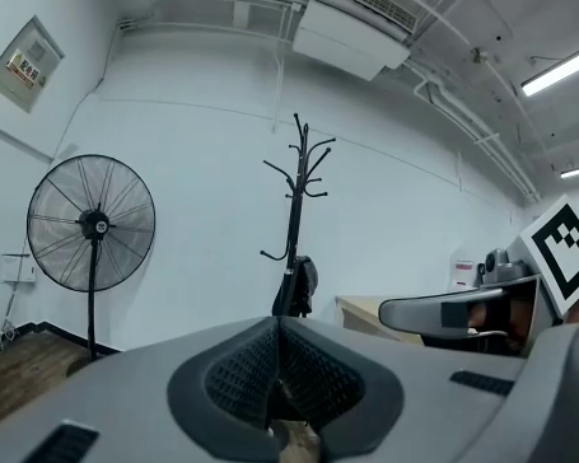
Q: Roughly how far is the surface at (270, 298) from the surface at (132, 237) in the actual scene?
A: About 109 centimetres.
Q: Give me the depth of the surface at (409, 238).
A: About 196 centimetres.
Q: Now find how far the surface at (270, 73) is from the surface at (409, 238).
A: About 231 centimetres.
